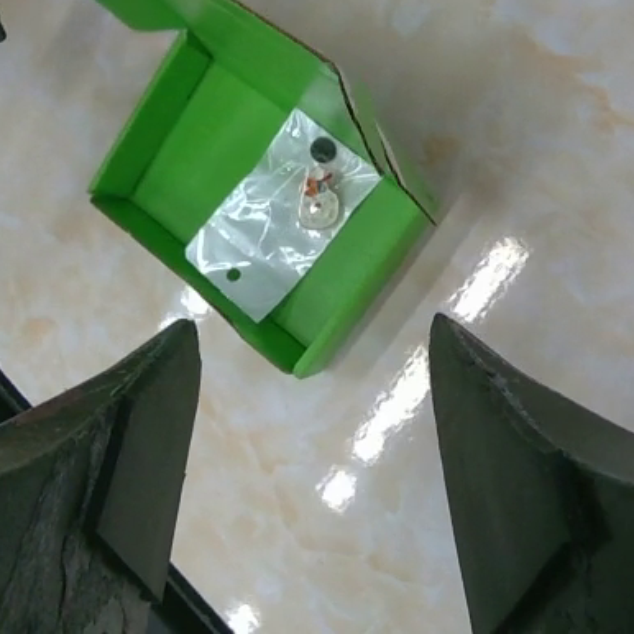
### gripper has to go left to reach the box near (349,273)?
No

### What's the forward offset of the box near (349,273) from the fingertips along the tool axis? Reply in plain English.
Ignoring sideways offset, the box near (349,273) is ahead of the fingertips along the tool axis by 0.075 metres.

